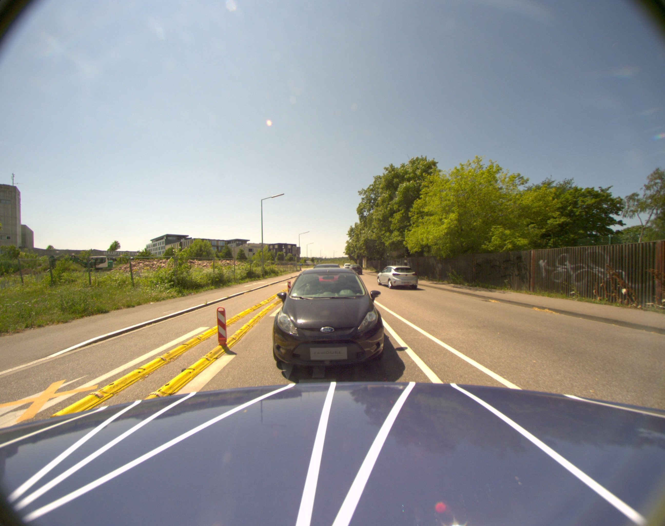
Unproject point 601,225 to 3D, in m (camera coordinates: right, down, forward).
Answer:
(49.40, -7.43, 43.06)

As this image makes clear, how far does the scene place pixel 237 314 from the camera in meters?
8.03

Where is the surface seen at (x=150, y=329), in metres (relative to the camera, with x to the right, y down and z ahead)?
(-4.95, 1.74, 6.31)

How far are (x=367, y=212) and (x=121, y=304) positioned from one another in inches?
1250

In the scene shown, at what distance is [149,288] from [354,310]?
13.4 m

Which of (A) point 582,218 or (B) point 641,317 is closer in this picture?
(B) point 641,317

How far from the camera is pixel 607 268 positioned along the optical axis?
781 cm

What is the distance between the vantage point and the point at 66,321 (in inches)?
258

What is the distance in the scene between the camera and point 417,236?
16.8m

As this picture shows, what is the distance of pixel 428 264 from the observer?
68.6ft

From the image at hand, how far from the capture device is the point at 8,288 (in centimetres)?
1388

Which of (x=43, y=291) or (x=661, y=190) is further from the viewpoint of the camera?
(x=661, y=190)

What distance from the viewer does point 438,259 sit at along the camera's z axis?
18.8m

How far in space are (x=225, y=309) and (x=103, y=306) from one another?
4401 mm

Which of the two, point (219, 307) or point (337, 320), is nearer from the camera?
point (337, 320)

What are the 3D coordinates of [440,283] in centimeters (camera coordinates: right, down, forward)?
(790, 135, 1729)

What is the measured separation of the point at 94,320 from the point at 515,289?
677 inches

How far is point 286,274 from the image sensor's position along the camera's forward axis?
3478 cm

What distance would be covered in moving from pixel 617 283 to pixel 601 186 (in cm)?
5870

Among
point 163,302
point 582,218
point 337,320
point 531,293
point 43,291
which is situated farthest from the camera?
point 582,218

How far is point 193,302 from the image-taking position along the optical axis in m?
10.3

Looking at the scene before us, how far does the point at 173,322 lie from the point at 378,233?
2029 centimetres

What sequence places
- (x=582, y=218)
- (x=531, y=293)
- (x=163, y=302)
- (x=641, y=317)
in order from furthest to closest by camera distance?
(x=582, y=218)
(x=531, y=293)
(x=163, y=302)
(x=641, y=317)
